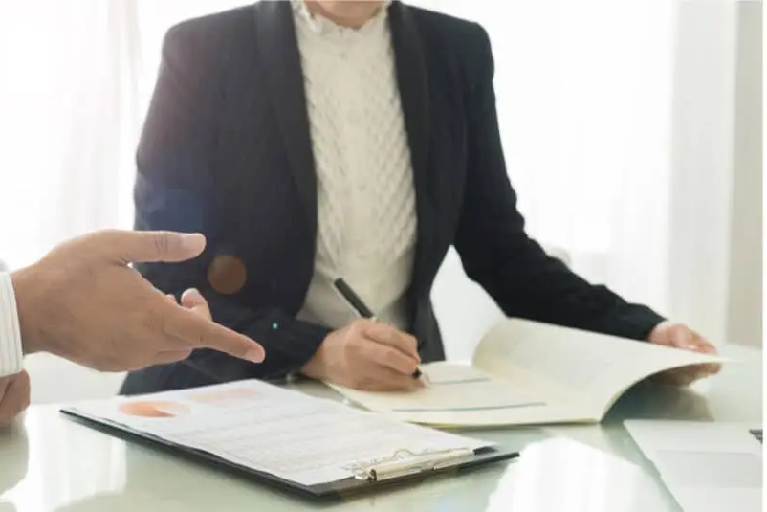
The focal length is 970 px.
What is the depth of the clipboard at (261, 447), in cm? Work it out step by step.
Endpoints: (61, 410), (517, 453)
Physical size ≈ 29.1 cm
Apparent size = √((517 − 61)² + (453 − 410)²) = 458 px
Distance = focal length × physical size ÷ apparent size = 970 × 29.1 ÷ 458 = 61.6 cm
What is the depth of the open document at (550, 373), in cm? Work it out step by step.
Endpoints: (326, 383), (689, 368)
Physical size ≈ 33.7 cm
Apparent size = √((689 − 326)² + (383 − 368)²) = 363 px
Distance = focal length × physical size ÷ apparent size = 970 × 33.7 ÷ 363 = 90.1 cm
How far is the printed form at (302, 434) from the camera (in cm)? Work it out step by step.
Endpoints: (63, 410), (491, 445)
Physical size ≈ 31.1 cm
Apparent size = √((491 − 63)² + (445 − 410)²) = 429 px
Distance = focal length × physical size ÷ apparent size = 970 × 31.1 ÷ 429 = 70.3 cm
